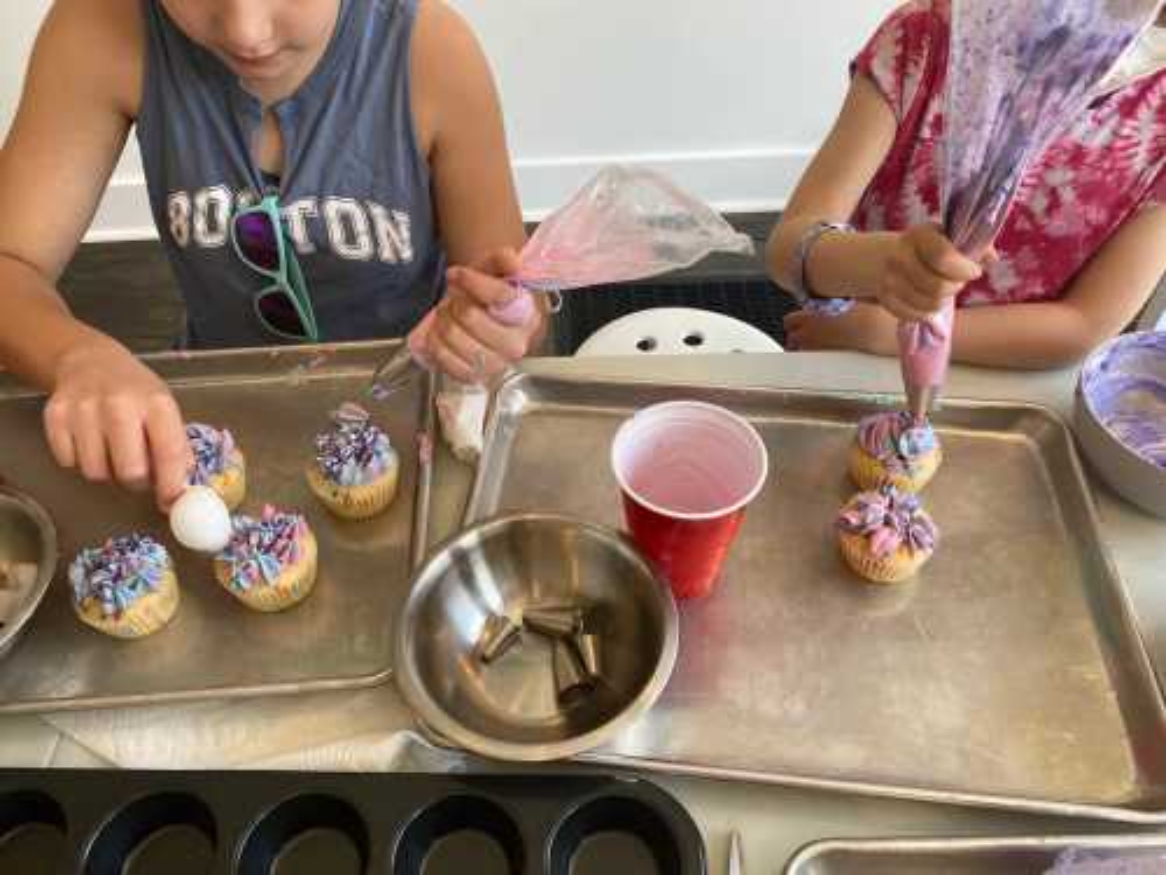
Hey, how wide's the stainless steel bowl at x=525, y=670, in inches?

The stainless steel bowl at x=525, y=670 is approximately 6.9 inches in width.

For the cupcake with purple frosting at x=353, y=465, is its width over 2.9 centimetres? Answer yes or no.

Yes

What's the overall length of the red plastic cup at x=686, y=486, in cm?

Judging from the image, the red plastic cup at x=686, y=486 is about 12.2 centimetres long.

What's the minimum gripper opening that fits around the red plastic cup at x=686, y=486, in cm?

The span of the red plastic cup at x=686, y=486 from edge to edge is 8.7 centimetres.

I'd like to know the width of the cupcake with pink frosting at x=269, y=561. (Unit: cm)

To grasp the cupcake with pink frosting at x=269, y=561, the gripper must open about 6.5 centimetres.

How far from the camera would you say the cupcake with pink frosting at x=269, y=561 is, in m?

In this image, the depth of the cupcake with pink frosting at x=269, y=561 is roughly 0.826 metres.

